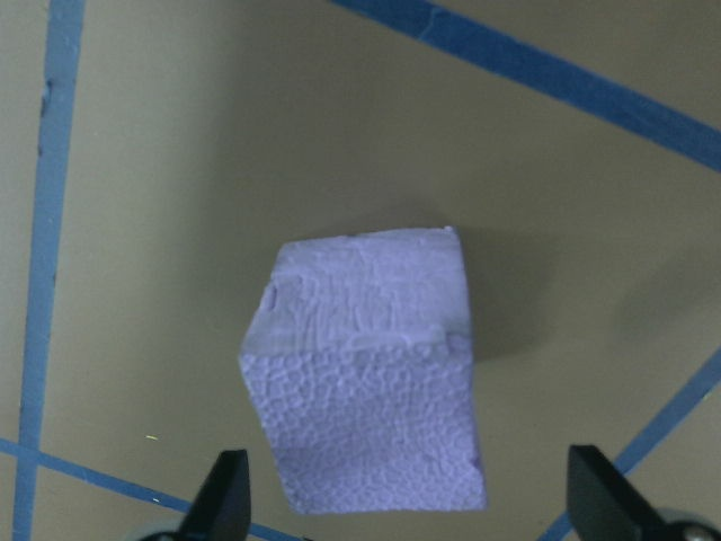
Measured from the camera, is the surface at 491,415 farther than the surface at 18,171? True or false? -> true
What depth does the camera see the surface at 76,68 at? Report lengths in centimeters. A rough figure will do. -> 16 cm
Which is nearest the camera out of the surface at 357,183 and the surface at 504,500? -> the surface at 357,183
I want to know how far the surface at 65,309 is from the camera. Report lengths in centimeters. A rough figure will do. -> 20 cm
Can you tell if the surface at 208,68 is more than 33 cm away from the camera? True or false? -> false
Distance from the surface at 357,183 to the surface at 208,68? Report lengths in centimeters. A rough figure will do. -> 6 cm
